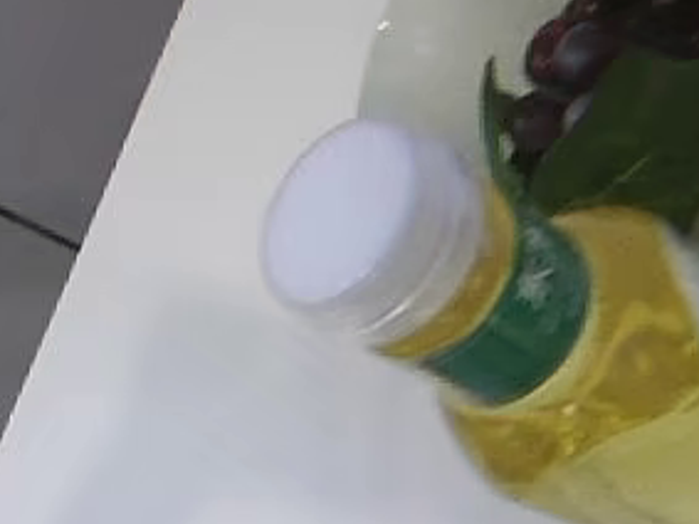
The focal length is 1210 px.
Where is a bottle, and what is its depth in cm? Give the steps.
Position in the image: (626, 394)
Endpoints: (495, 486), (681, 252)
Size in pixels = √((681 − 495)² + (486 − 252)²) = 299 px
Actual size ≈ 6.6 cm
Distance from the camera = focal length × actual size / size in pixels = 1210 × 6.6 / 299 = 26.7 cm
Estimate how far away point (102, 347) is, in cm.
67.6
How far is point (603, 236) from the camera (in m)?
0.27
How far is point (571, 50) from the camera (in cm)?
37.1
